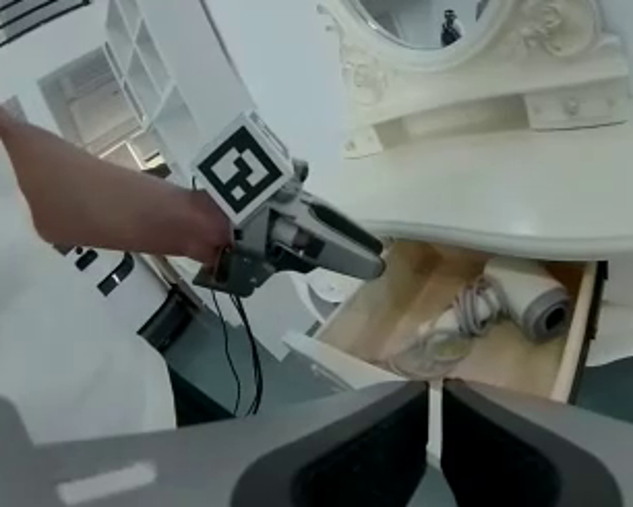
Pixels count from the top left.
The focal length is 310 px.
- How far away from the viewer does the point at (315, 121) sit?
1: 122.2 inches
2: 27.1 inches
3: 74.0 inches
4: 44.8 inches
- 4
- How far away from the viewer does the point at (456, 274) sit?
1: 31.6 inches
2: 19.4 inches
- 2
- How far away from the viewer does the point at (576, 267) sit?
1: 7.0 inches
2: 11.0 inches
- 2
